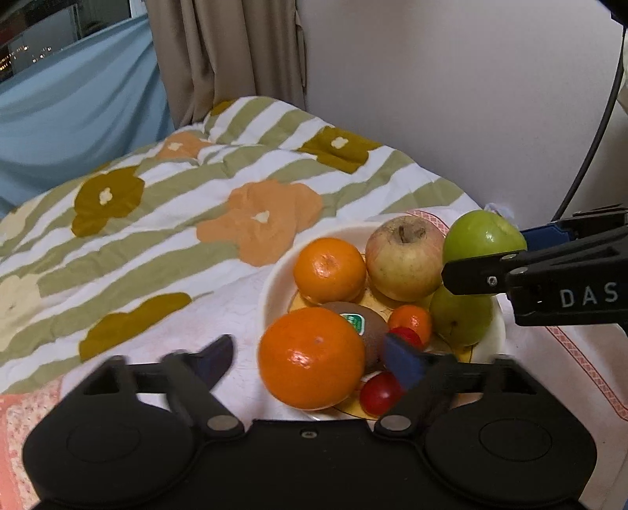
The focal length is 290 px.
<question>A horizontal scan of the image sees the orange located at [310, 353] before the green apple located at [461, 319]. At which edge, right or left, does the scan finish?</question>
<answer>Right</answer>
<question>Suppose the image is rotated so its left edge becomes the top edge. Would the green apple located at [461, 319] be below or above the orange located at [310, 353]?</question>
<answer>Below</answer>
